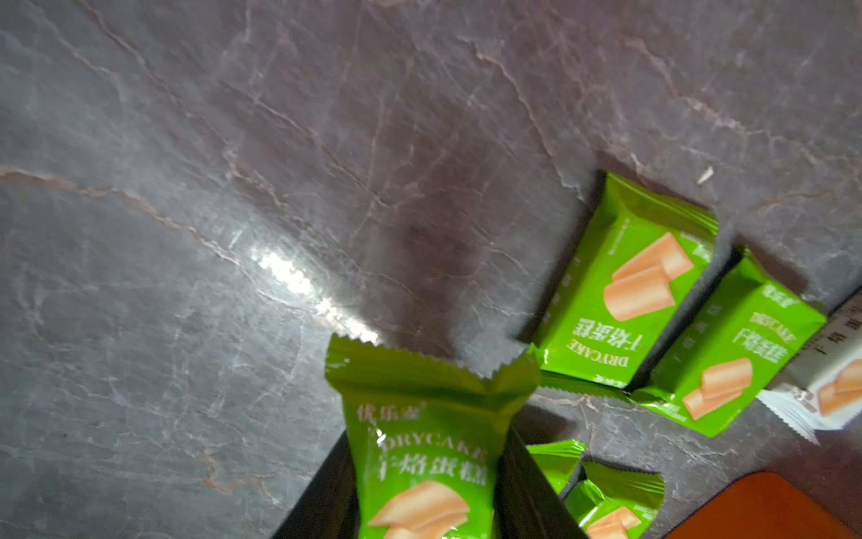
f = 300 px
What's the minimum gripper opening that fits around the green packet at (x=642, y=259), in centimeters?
4.4
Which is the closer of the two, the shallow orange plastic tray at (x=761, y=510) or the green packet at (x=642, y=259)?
green packet
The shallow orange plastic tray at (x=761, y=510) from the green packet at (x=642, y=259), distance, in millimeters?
186
